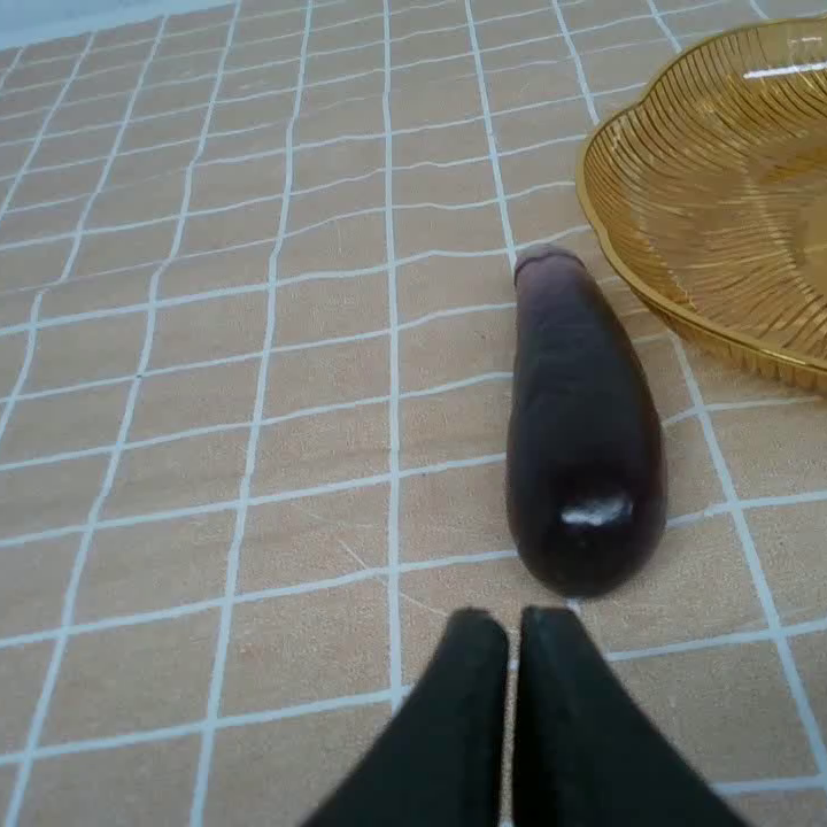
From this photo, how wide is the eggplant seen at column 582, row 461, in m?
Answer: 0.04 m.
